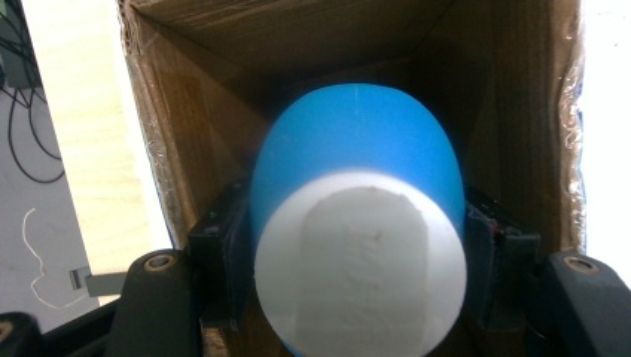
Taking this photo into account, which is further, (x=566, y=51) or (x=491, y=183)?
(x=491, y=183)

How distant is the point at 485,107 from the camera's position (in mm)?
110

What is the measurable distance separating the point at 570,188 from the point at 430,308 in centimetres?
4.6

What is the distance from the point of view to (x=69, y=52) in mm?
274

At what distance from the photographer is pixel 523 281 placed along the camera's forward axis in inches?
2.77

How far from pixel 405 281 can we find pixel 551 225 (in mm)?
34

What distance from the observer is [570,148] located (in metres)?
0.072

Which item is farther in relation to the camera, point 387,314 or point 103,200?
point 103,200

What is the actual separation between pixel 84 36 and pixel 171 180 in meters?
0.270

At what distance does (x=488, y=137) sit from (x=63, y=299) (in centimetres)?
153.8

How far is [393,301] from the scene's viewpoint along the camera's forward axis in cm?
6.1

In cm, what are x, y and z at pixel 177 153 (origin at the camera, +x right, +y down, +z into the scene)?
(-3.7, -0.7, 8.7)

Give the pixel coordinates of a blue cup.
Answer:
(357, 156)

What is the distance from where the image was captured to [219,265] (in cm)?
6.9

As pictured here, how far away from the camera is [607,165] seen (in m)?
0.212

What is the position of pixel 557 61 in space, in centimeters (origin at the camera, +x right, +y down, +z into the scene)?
(5.3, -2.5, 6.9)

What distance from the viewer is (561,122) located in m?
0.072

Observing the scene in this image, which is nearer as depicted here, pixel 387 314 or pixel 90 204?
pixel 387 314
